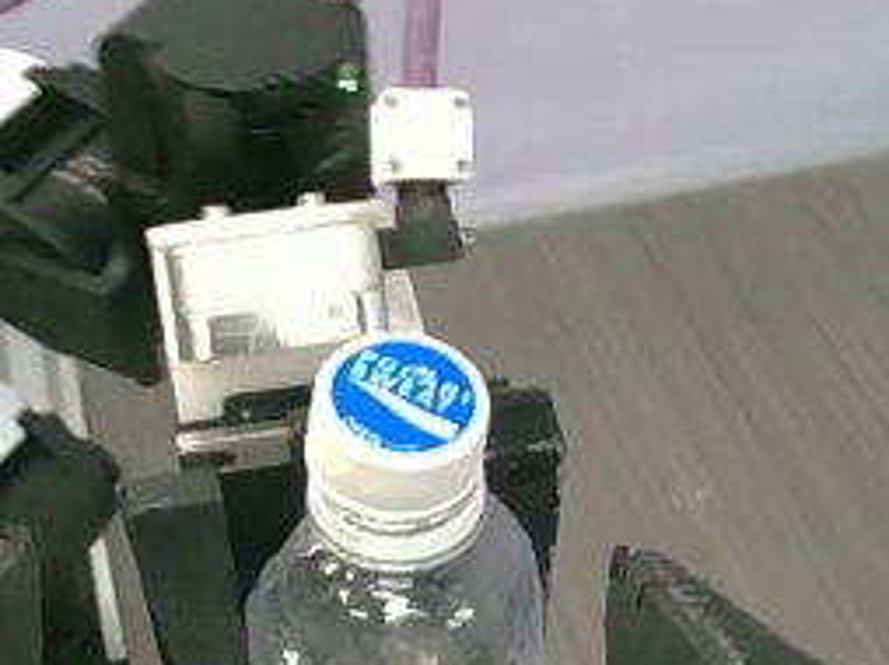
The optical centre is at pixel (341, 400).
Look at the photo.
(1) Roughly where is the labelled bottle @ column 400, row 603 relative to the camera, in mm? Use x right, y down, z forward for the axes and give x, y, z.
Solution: (10, 35, 235)
